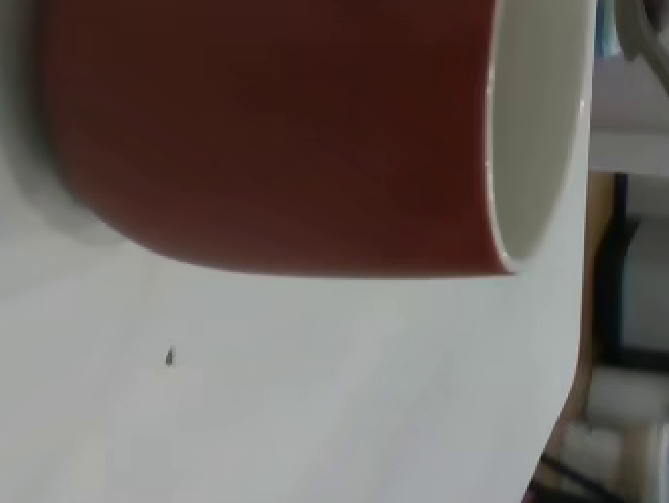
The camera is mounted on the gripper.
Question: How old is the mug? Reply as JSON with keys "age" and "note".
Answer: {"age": null, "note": "can't tell from the photo"}

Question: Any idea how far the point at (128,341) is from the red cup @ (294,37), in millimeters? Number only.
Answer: 102

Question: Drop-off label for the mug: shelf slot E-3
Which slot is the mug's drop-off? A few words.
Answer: Shelf slot E-3

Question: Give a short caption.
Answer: Dark red mug on a white table

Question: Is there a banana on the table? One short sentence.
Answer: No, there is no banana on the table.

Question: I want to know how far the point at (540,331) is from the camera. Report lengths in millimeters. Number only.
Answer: 726

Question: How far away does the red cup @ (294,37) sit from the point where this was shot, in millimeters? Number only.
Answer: 194

